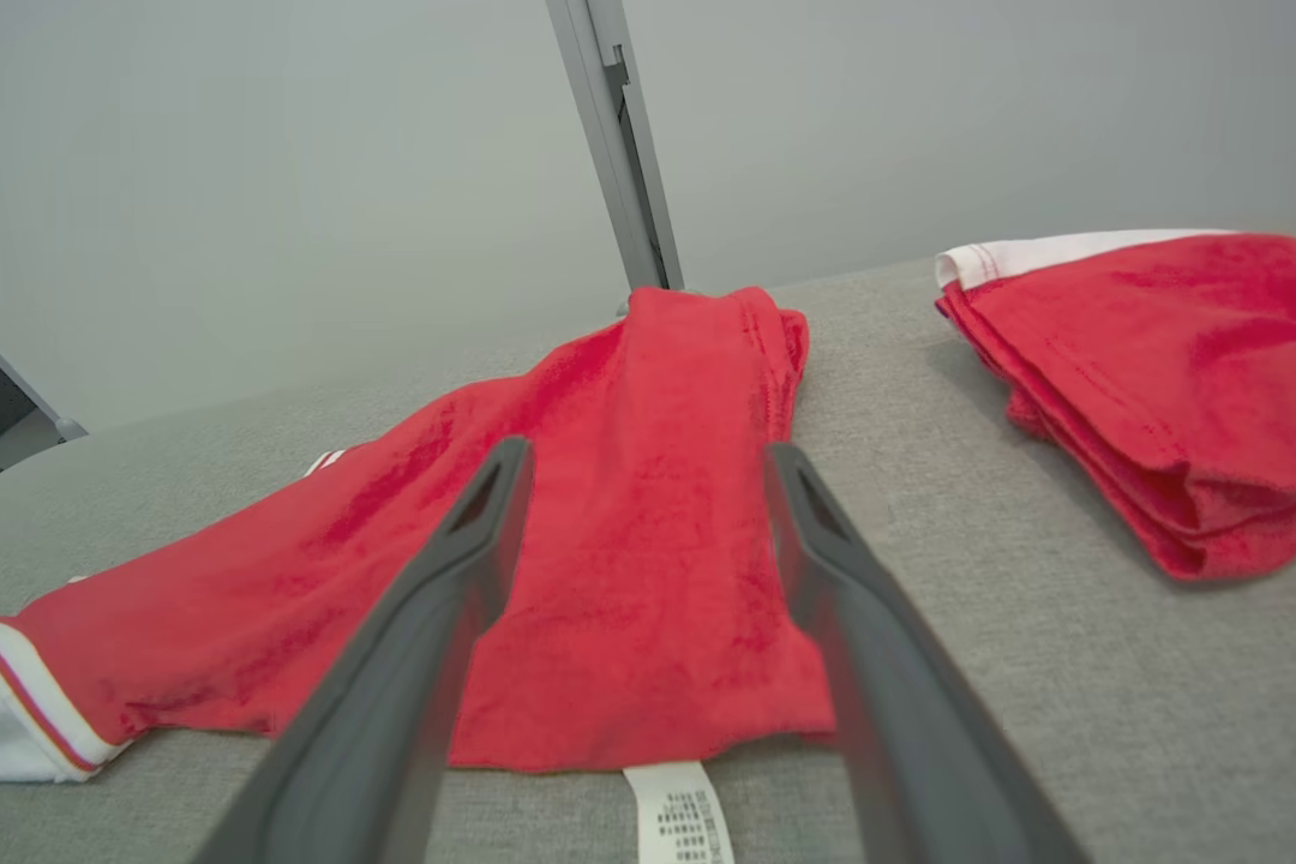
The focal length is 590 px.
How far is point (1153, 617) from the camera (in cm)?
16.1
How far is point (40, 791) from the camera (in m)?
0.200
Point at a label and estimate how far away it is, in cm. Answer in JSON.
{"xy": [682, 826], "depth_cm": 14.9}
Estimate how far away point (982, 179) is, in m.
0.591
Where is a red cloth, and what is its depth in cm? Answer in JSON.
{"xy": [1210, 358], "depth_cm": 19.6}
